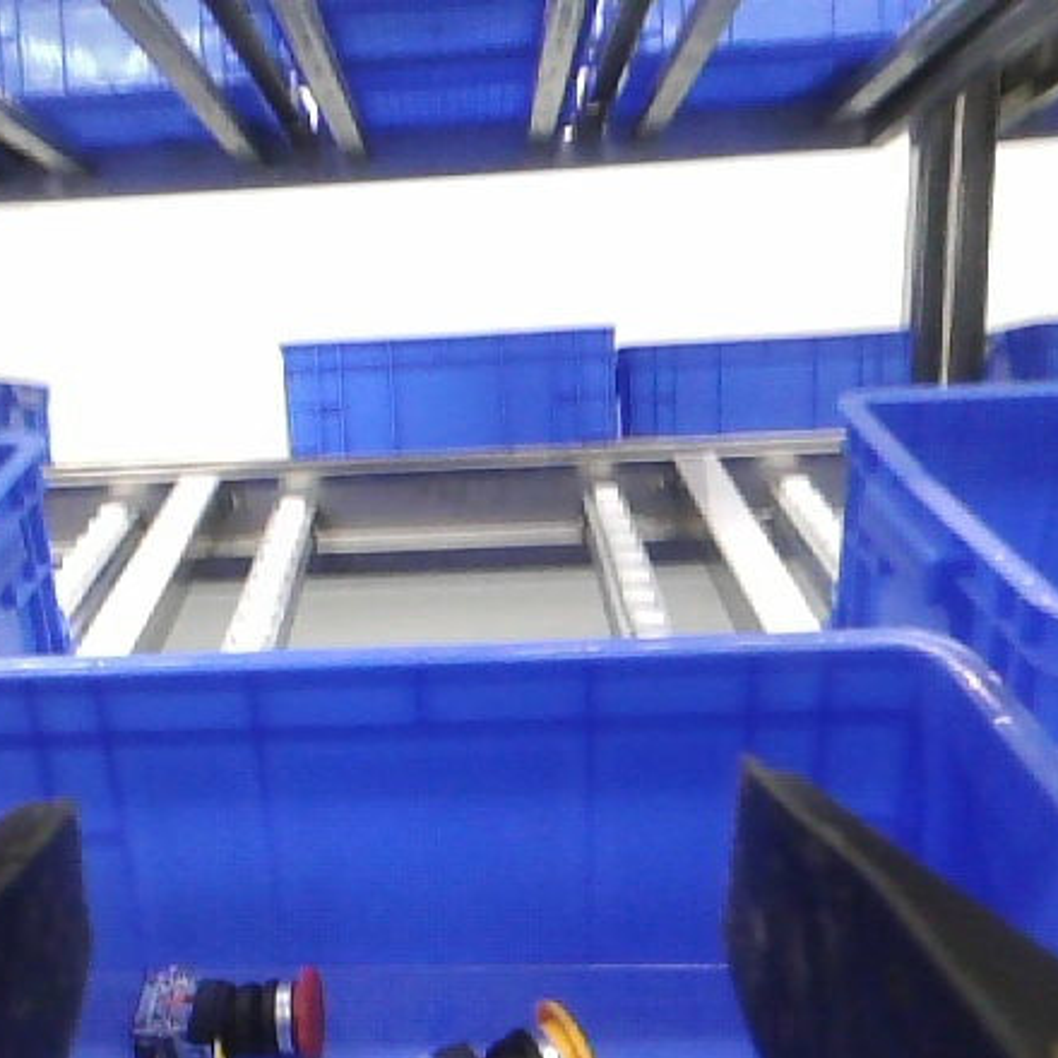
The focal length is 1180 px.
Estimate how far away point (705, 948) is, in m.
0.530
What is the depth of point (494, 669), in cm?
48.1
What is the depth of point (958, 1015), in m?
0.074
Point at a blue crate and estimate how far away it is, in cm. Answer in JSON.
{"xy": [503, 390], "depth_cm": 150.7}
